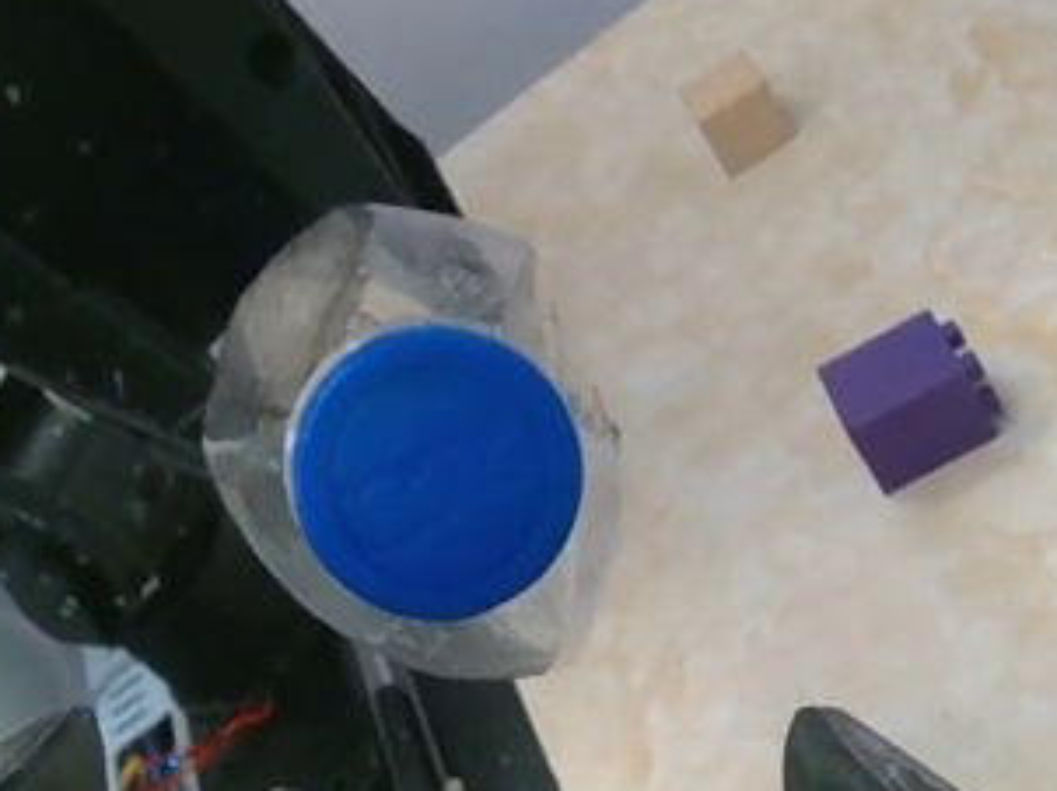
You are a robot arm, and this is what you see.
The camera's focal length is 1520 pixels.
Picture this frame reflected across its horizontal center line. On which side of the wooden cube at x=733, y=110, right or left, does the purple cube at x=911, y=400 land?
Right
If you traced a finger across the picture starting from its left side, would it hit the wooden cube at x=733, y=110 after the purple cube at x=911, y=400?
No
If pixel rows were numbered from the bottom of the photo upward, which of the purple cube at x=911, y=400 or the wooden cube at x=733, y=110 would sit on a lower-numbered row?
The purple cube
